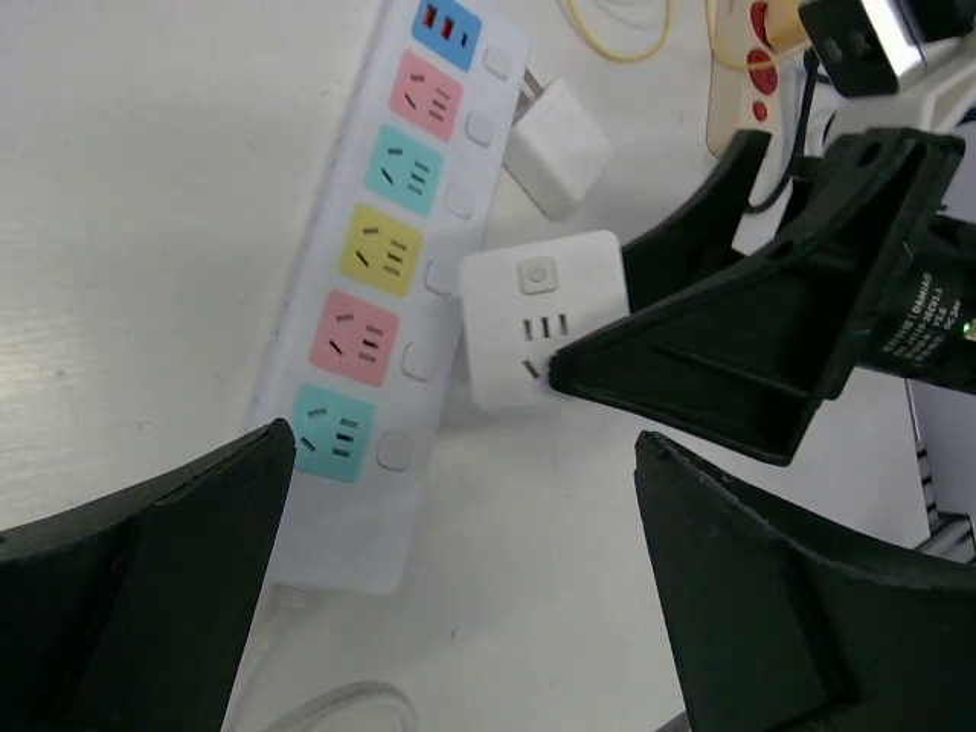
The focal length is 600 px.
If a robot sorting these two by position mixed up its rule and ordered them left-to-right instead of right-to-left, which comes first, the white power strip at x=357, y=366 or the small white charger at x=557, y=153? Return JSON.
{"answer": "the white power strip"}
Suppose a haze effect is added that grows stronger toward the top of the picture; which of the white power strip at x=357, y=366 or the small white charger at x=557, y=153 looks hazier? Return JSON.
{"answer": "the small white charger"}
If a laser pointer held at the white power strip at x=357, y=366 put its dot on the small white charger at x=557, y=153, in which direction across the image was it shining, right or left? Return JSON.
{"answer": "right"}
